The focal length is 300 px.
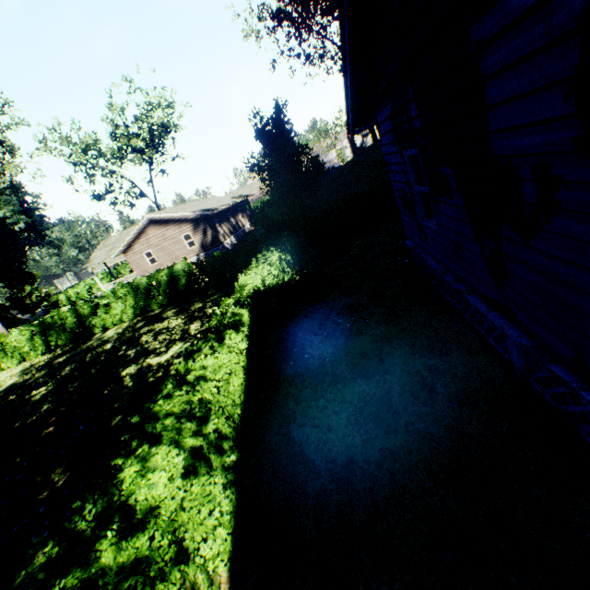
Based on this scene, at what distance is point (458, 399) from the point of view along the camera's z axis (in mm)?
4574

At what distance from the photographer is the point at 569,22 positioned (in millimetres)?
1800

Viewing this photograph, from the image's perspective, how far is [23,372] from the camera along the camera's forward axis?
19.6 m

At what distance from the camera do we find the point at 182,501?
11.4 feet

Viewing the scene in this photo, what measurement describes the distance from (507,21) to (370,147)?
35571mm

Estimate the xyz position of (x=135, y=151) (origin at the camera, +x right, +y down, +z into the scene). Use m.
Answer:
(-24.74, -22.17, 45.62)

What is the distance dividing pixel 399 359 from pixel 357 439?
1928mm

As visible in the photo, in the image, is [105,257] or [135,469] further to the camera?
[105,257]

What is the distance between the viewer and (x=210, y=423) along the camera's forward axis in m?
4.12

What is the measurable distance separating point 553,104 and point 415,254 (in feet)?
22.6

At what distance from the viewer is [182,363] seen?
5.31m

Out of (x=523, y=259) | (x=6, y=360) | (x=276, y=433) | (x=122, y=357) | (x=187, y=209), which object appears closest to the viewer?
(x=523, y=259)

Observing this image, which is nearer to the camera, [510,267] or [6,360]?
[510,267]

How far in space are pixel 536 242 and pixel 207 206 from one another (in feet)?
112

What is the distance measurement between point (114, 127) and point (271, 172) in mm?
38629

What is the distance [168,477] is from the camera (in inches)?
132

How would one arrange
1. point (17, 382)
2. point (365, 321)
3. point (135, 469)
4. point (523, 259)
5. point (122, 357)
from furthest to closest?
point (17, 382), point (122, 357), point (365, 321), point (135, 469), point (523, 259)

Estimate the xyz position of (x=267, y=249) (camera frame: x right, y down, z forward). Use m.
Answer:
(-1.16, -1.94, 12.57)

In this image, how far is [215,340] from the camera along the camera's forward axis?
6000mm

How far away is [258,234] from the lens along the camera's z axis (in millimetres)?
34250

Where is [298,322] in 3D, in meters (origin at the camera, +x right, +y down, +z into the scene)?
(0.10, 0.86, 9.37)

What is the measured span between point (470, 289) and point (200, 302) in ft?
47.0

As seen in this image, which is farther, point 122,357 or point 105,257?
point 105,257
